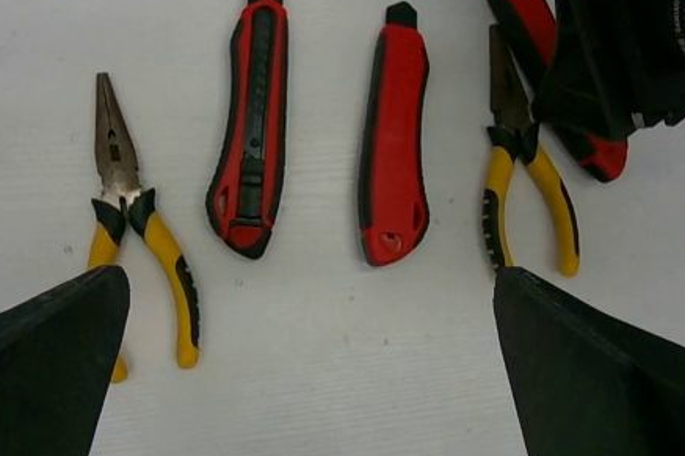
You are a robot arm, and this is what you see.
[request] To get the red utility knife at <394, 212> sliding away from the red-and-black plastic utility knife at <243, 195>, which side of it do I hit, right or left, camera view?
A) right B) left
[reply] B
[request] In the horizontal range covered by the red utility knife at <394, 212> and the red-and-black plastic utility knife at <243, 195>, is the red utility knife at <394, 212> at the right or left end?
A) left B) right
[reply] B
